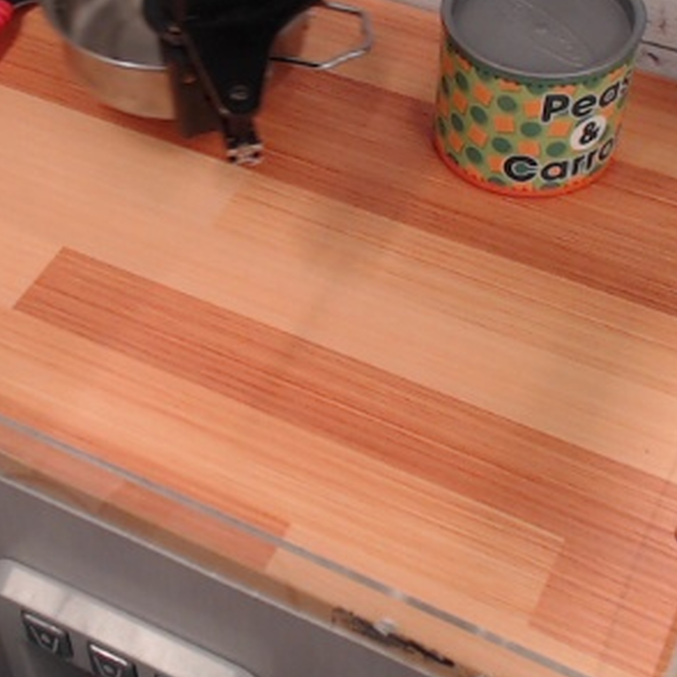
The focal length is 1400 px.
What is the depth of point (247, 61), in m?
0.416
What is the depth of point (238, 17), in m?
0.425
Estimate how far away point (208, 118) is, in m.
0.472
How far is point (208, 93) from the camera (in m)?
0.445
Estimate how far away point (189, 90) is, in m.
0.442
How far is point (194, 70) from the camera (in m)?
0.434
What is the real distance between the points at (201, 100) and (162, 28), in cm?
2.9
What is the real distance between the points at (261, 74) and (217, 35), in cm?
2.0
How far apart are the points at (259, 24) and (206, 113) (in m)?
0.055
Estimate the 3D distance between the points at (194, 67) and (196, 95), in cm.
1.4
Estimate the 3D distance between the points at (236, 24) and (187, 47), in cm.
2.1
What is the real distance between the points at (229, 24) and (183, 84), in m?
0.027
